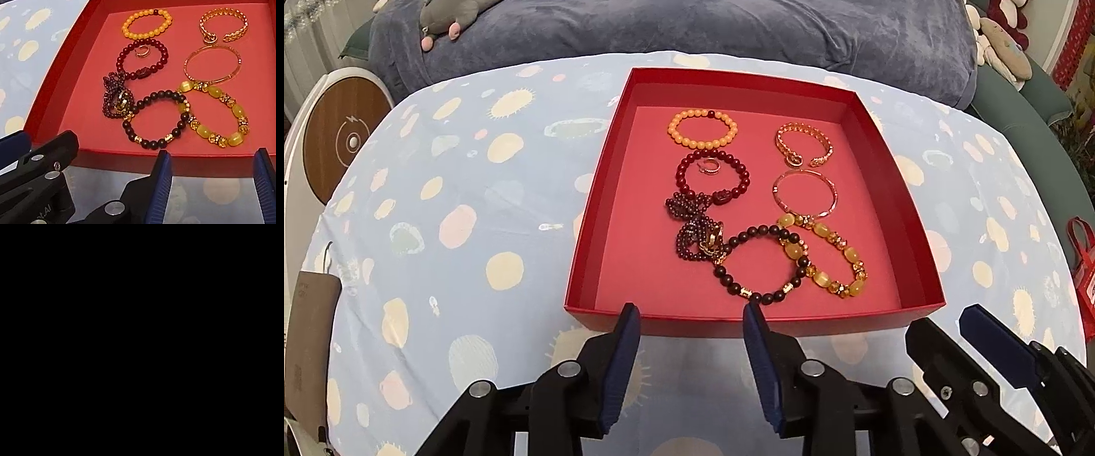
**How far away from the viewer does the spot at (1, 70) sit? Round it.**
0.41 m.

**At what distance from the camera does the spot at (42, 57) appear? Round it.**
0.38 m.

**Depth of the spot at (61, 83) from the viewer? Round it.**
0.29 m.

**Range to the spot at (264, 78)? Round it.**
0.24 m.

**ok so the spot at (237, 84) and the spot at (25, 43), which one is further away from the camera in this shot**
The spot at (25, 43).

